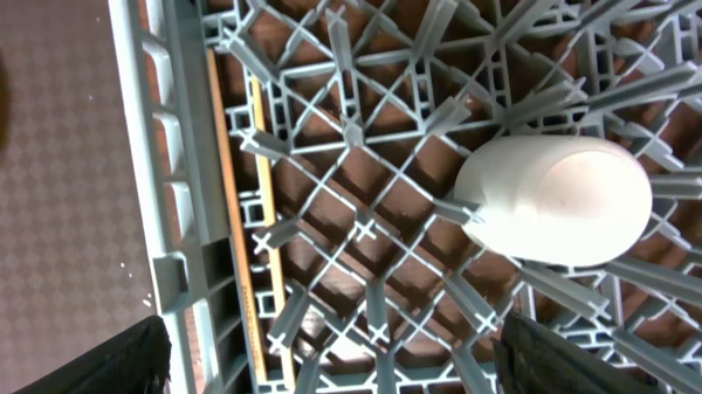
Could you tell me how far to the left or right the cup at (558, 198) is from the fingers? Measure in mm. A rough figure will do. right: 101 millimetres
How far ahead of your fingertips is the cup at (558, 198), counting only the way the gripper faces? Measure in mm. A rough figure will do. 81 millimetres
